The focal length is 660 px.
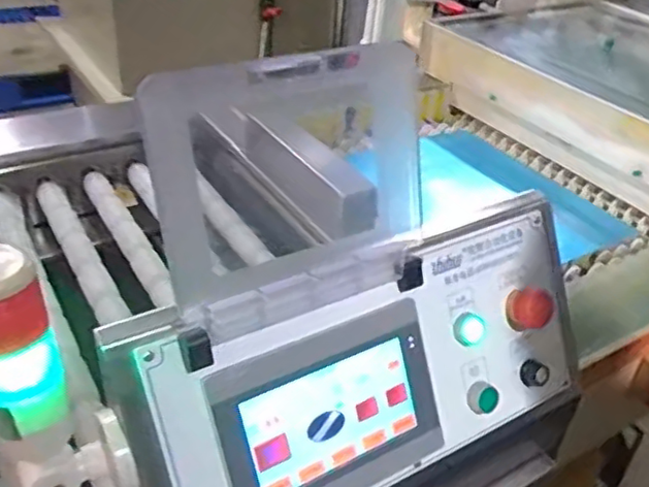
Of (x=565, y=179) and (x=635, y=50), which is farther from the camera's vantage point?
(x=635, y=50)

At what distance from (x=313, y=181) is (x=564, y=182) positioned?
21.54 inches

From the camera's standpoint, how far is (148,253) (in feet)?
3.56

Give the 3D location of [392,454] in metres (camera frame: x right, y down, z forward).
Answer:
(0.061, 0.188, 0.582)

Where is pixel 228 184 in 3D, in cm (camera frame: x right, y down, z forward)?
(-19.7, -12.2, 135.9)

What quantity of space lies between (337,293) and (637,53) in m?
1.35

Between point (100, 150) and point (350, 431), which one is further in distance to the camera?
point (100, 150)

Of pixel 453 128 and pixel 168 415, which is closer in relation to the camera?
pixel 168 415

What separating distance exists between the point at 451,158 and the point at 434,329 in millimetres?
918

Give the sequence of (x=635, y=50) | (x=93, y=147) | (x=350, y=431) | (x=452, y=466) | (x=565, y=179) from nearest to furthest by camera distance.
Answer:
(x=350, y=431) < (x=452, y=466) < (x=93, y=147) < (x=565, y=179) < (x=635, y=50)

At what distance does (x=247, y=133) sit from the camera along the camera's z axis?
4.070 ft

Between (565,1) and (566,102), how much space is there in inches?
27.50

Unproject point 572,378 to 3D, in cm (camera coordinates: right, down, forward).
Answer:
(26.6, 14.4, 69.0)

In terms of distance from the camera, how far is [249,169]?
1.34 meters

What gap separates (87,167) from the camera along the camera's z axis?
1.22 m

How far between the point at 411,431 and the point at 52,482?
0.29 m

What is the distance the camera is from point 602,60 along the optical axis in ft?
4.99

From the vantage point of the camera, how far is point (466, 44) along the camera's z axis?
62.00 inches

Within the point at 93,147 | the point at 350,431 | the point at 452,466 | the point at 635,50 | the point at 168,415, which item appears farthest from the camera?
the point at 635,50

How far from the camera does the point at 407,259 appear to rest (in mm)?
568

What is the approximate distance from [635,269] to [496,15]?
97.0cm

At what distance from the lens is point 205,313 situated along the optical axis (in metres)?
0.48

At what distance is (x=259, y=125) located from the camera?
1217 millimetres
